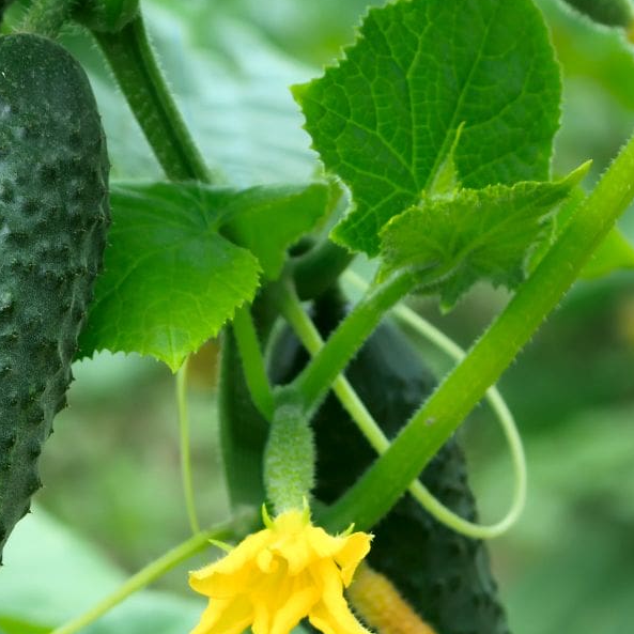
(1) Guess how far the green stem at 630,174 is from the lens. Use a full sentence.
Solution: From where the picture was taken, the green stem at 630,174 is about 40.8 cm away.
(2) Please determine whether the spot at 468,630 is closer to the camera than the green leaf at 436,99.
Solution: no
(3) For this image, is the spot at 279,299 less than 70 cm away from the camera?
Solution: yes
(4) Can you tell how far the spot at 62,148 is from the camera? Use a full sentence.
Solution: From the viewpoint of this photo, the spot at 62,148 is 38.9 cm away.
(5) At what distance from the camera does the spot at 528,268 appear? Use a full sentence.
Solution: As far as I can tell, the spot at 528,268 is 41.9 cm from the camera.
